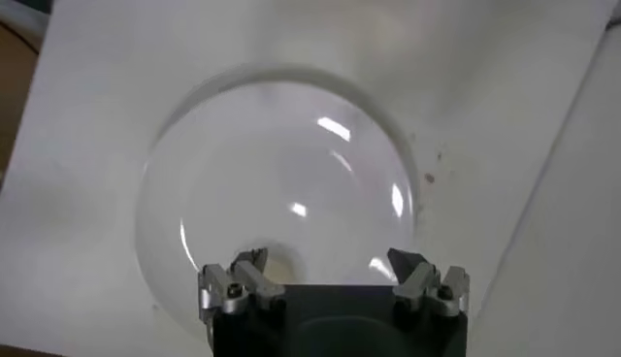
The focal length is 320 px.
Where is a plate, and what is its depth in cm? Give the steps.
Position in the image: (277, 173)
Edges: (136, 231), (403, 156)
Size in the image = sqrt((403 - 136)**2 + (231 - 156)**2) = 277 px
True size ~ 32.6 cm
Depth = focal length * true size / size in the image = 320 * 32.6 / 277 = 37.7 cm
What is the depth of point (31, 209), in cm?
34.2
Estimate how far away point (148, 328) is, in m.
0.383
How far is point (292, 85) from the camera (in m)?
0.361
